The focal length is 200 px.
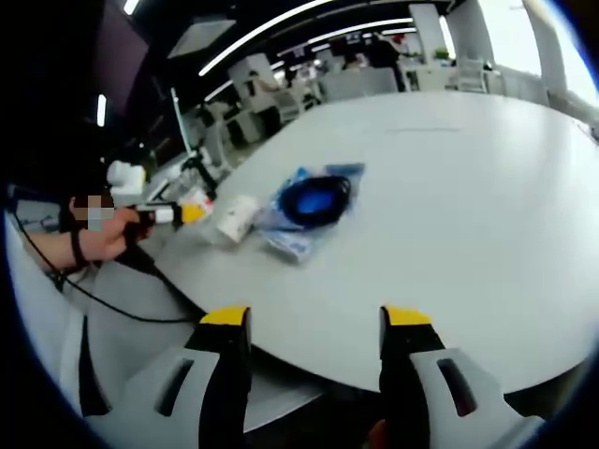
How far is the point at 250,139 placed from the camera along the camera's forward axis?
12.882 feet

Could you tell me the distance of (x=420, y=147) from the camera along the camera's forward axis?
0.379 meters

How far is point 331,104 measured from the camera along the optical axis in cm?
102.9

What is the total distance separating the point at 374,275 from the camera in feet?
0.704

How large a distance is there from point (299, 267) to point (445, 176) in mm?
291

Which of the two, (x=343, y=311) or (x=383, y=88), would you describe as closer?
(x=343, y=311)

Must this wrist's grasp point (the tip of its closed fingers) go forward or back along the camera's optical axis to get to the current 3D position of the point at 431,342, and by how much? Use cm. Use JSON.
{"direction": "back", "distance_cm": 6.4}

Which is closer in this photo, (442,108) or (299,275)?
(299,275)

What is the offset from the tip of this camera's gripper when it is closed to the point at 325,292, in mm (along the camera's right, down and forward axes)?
(7, 31, 95)

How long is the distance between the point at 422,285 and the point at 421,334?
0.428ft

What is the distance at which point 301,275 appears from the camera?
0.253m

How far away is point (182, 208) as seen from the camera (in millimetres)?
291

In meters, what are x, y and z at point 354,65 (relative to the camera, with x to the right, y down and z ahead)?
(0.638, -2.177, 2.150)

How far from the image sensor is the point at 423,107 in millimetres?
578

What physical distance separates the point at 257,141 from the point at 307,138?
362.3cm

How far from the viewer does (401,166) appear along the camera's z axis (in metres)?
0.349

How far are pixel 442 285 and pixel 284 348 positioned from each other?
7.27 inches

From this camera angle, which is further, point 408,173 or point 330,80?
point 330,80

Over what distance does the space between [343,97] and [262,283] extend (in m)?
1.209

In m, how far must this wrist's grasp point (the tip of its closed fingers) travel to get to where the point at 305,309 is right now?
0.100

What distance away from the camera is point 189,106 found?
3.660 m

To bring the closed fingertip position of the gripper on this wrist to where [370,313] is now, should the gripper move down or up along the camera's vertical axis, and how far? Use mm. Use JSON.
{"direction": "down", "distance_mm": 43}

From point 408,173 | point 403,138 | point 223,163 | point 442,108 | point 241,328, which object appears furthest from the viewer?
point 223,163

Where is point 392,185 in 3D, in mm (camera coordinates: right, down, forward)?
(143, -58, 319)

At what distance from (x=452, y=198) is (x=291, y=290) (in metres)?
0.270

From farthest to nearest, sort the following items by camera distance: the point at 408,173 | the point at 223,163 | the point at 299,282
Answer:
1. the point at 223,163
2. the point at 408,173
3. the point at 299,282

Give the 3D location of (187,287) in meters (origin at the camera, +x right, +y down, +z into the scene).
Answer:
(-0.230, 0.130, 0.309)
